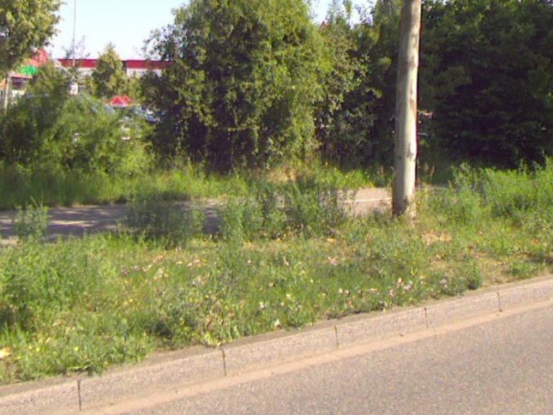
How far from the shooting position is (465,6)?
76.3 ft

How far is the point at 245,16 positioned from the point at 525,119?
1049 centimetres

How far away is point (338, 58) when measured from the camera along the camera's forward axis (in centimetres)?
1853

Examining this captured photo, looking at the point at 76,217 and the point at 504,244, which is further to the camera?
the point at 76,217

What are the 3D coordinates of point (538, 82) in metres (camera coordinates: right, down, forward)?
(6.80, -3.16, 22.58)

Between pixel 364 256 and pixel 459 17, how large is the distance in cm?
1674

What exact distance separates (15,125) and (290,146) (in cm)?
523

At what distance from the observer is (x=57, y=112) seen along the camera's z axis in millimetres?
14786

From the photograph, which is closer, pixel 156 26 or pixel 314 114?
pixel 156 26

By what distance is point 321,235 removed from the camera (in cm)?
982

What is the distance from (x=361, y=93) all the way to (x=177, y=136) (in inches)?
208

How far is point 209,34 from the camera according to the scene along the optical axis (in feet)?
54.3

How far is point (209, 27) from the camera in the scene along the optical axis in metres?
16.4

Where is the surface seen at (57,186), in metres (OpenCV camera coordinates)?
(-3.54, -0.33, 13.53)

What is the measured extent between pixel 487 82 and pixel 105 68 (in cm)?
4221

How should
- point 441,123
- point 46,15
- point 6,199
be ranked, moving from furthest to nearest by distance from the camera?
point 441,123, point 46,15, point 6,199

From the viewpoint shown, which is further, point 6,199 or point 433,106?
point 433,106

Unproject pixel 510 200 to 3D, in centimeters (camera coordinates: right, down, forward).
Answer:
(306, -11, 1152)

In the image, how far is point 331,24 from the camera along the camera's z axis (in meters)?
19.8

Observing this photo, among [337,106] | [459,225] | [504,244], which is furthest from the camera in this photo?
[337,106]

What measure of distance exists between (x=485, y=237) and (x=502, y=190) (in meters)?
3.15

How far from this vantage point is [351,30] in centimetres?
1983

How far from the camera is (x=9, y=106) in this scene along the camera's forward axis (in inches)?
580
